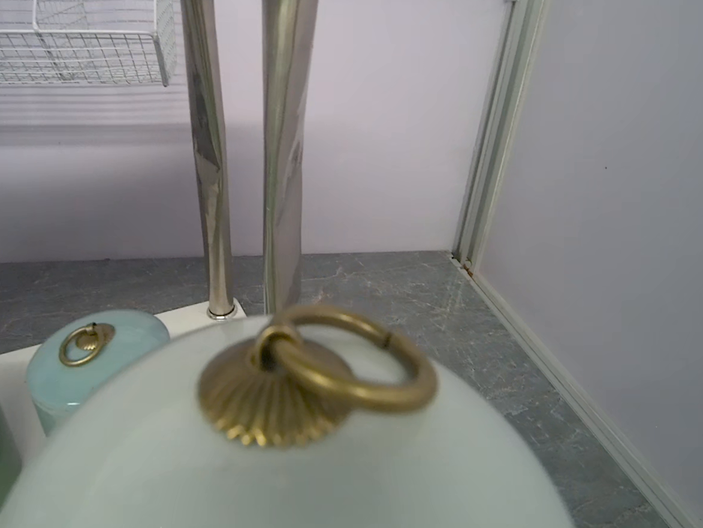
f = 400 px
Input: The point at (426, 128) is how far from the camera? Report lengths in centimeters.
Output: Approx. 62.0 centimeters
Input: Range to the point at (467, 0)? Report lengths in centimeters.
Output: Approx. 53.7 centimeters
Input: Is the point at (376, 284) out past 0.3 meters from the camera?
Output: Yes
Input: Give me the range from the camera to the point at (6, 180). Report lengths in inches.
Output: Approx. 19.1 inches
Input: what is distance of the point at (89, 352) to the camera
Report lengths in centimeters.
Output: Approx. 21.2 centimeters
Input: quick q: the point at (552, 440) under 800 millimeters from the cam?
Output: Yes
